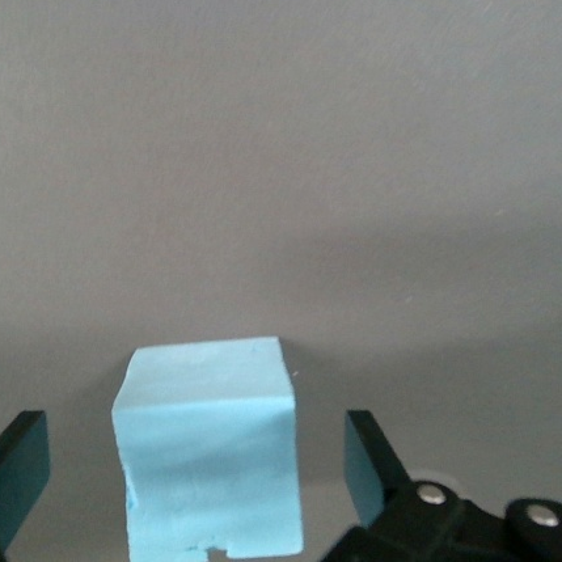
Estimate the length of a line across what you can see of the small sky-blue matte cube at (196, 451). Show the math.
Real span ≈ 5.7 cm
Opposite edges: (119, 457), (294, 445)
Apparent span = sqrt((294 - 119)^2 + (457 - 445)^2) = 175 px
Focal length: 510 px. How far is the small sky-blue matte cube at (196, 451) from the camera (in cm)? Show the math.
Distance = focal length * real span / apparent span = 510 * 5.7 / 175 = 16.6 cm
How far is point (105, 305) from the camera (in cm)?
22.0
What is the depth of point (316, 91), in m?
0.211
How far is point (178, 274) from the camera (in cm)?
22.0
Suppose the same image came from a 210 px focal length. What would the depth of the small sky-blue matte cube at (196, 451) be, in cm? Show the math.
Distance = focal length * real span / apparent span = 210 * 5.7 / 175 = 6.8 cm
